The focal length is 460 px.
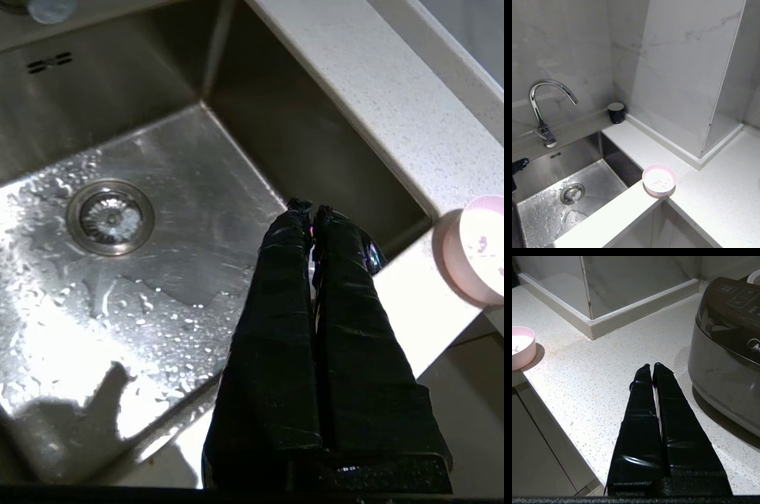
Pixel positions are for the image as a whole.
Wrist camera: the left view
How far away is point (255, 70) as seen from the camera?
0.612m

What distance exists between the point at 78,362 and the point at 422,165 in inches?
18.34

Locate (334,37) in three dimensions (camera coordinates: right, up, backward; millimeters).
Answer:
(102, 264, -560)

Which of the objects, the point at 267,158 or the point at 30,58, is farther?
the point at 267,158

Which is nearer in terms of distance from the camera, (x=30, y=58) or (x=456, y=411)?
(x=30, y=58)

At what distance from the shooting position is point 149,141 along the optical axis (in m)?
0.682

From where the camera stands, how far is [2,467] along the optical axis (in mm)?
418

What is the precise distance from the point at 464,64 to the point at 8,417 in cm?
67.8

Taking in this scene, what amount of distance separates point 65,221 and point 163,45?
0.853ft

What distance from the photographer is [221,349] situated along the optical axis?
60.2 cm

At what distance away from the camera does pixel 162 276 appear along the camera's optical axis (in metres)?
0.618

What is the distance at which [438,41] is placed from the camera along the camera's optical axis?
0.571 meters

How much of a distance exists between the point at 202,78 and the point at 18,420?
51.5 cm

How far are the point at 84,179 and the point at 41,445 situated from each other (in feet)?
1.115

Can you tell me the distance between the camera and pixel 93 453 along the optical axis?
1.698ft

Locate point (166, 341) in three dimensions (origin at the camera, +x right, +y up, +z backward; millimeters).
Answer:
(-109, -116, -588)

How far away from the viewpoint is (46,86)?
0.517 meters

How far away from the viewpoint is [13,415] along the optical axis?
505 mm

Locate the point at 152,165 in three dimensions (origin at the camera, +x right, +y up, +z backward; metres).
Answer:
(-0.145, 0.126, -0.671)

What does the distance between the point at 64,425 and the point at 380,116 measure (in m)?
0.508
